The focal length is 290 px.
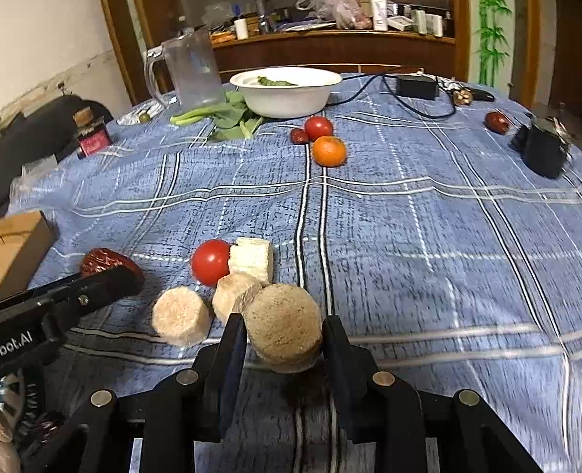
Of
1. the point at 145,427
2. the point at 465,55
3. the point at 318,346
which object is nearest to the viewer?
the point at 145,427

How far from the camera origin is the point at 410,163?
10.32 inches

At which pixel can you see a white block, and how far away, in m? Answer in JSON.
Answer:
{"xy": [251, 258], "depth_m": 0.165}

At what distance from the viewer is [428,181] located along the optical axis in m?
0.238

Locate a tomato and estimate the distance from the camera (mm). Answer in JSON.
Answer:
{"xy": [211, 261], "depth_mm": 166}

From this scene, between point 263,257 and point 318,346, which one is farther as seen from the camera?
point 263,257

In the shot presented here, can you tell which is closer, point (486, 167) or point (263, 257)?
point (263, 257)

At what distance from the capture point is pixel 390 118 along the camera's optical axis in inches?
13.68

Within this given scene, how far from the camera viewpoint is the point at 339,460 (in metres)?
0.098

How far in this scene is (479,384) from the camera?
0.109 meters

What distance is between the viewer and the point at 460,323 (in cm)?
13.7

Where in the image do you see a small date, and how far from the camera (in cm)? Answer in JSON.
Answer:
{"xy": [299, 137], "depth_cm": 30.6}

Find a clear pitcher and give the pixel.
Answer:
[191,66]

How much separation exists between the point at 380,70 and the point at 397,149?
675 mm

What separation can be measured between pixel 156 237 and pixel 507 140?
17.00 inches

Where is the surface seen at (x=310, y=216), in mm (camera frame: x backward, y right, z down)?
(-218, 14, -15)

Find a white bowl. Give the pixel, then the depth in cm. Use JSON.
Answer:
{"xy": [286, 92], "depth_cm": 32.5}

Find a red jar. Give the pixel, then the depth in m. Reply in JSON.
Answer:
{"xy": [92, 137], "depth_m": 0.389}

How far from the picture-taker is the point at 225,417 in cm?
6.8

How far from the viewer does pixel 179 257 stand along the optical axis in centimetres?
20.5

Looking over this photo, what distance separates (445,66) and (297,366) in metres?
0.954

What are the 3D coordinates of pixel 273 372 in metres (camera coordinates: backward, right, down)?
(-0.134, -0.009, 0.068)

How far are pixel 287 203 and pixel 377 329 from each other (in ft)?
0.409
